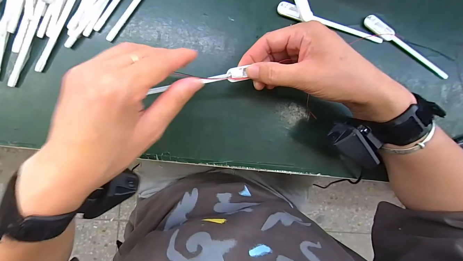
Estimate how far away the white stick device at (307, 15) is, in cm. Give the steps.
Edge pixels: (277, 9), (382, 39)
Actual size ≈ 13.9 cm
Apparent size = √((382 - 277)² + (39 - 9)²) = 109 px
Focal length ≈ 210 px
Depth = focal length × actual size / apparent size = 210 × 13.9 / 109 = 26.8 cm
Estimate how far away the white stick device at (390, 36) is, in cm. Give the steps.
Edge pixels: (365, 17), (448, 75)
Actual size ≈ 13.5 cm
Apparent size = √((448 - 365)² + (75 - 17)²) = 101 px
Depth = focal length × actual size / apparent size = 210 × 13.5 / 101 = 28.1 cm
